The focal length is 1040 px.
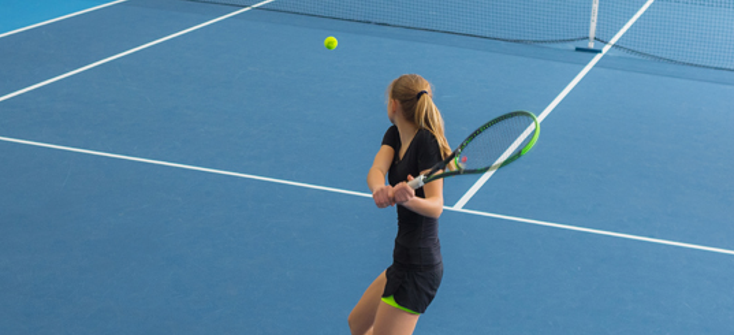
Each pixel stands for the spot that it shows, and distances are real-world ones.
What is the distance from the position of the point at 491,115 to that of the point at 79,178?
149 inches

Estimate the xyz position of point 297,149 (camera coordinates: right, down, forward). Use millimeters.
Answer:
(-553, -144, 8332)

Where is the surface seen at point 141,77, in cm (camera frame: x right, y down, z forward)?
(-213, -86, 993)

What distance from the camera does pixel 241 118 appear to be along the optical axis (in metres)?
8.99

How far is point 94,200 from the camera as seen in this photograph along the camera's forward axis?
720 cm

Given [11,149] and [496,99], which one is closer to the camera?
[11,149]

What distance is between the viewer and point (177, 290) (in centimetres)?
606

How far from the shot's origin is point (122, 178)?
7583 millimetres

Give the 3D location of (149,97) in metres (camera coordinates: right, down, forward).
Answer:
(-1.93, -0.63, 9.36)

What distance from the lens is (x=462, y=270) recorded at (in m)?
6.45

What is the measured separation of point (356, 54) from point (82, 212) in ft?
15.7

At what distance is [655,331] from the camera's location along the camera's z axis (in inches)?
228

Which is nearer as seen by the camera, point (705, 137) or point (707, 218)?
point (707, 218)

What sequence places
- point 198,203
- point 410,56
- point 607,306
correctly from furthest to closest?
point 410,56
point 198,203
point 607,306

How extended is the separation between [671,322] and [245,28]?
23.7 feet

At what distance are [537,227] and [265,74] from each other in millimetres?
4045

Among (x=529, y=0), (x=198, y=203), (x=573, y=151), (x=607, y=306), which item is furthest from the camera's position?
(x=529, y=0)

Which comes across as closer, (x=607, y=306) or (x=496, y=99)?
(x=607, y=306)

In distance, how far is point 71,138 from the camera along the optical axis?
829 centimetres

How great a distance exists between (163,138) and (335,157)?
1399mm

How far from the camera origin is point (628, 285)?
6322 mm

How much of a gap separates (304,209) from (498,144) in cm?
187

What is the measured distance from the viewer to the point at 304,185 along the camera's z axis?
764 centimetres
